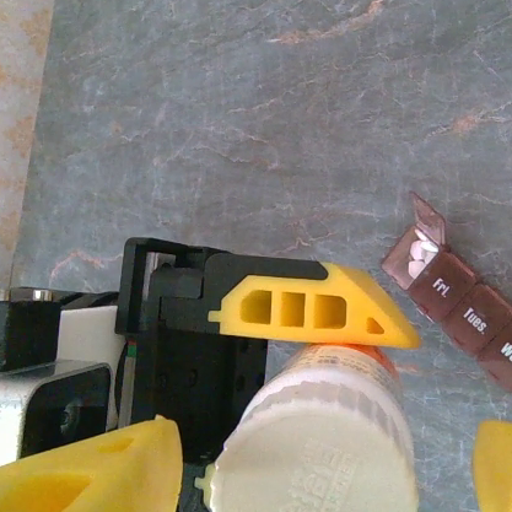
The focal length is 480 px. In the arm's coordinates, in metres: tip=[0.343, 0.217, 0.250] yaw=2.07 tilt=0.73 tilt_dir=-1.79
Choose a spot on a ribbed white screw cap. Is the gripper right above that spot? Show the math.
Ribbed white screw cap: pixel (314, 469)
Where the gripper would land: (327, 442)
Gap right in the picture ≈ 0.001 m
Gap up in the picture ≈ -0.003 m
Picture right, in the arm's axes = (cos(yaw), sin(yaw)) = (cos(2.07), sin(2.07)) = (-0.479, 0.878)
Picture up, in the arm's axes = (-sin(yaw), cos(yaw)) = (-0.878, -0.479)
Move = gap right × picture right + gap up × picture up = 0.001 × (-0.479, 0.878) + (-0.003) × (-0.878, -0.479) = (0.002, 0.002) m
Target = tip + move = (0.343, 0.217) + (0.002, 0.002) = (0.345, 0.219) m
Distance to move = √(0.002² + 0.002²) = 0.003 m
Lined up (within 0.02 m)? 0.003 < 0.02, so yes
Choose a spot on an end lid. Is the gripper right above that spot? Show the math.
End lid: pixel (427, 228)
Where the gripper would land: (327, 442)
Gap right in the picture ≈ -0.062 m, ignoring height (the point only appears right of the landing spot because of the viewpoint)
Gap up in the picture ≈ 0.056 m
Picture right, in the arm's axes = (cos(yaw), sin(yaw)) = (cos(2.07), sin(2.07)) = (-0.479, 0.878)
Picture up, in the arm's axes = (-sin(yaw), cos(yaw)) = (-0.878, -0.479)
Move = gap right × picture right + gap up × picture up = -0.062 × (-0.479, 0.878) + 0.056 × (-0.878, -0.479) = (-0.019, -0.081) m
Target = tip + move = (0.343, 0.217) + (-0.019, -0.081) = (0.324, 0.136) m
Distance to move = √((-0.019)² + (-0.081)²) = 0.083 m
Lined up (within 0.02 m)? 0.083 ≥ 0.02, so no
